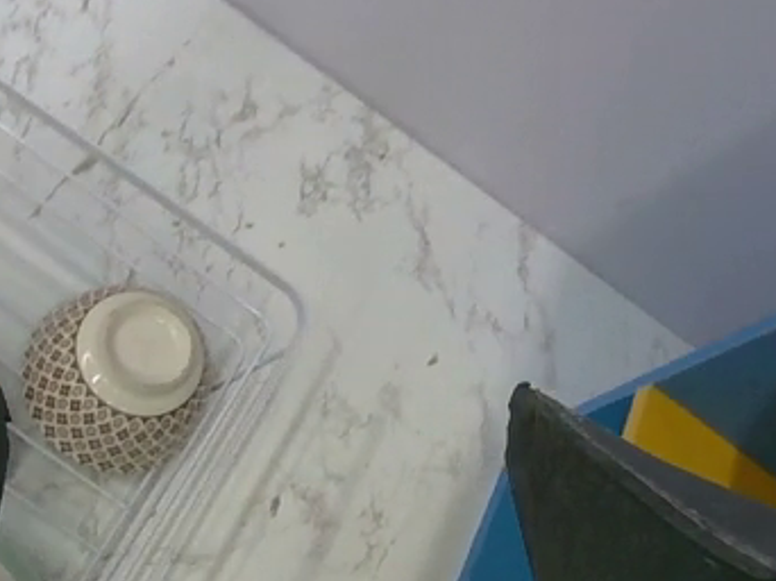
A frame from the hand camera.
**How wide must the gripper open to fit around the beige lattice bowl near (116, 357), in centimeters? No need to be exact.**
10 cm

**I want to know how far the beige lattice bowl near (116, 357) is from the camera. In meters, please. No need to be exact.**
0.48 m

